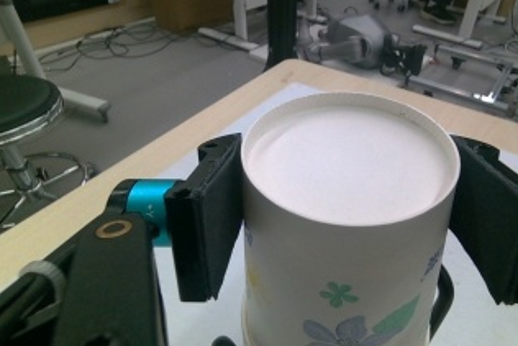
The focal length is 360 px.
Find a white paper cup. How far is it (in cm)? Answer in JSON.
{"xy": [351, 159], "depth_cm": 9.5}
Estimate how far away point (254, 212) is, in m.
0.087
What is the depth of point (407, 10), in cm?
301.0
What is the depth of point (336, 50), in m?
1.885
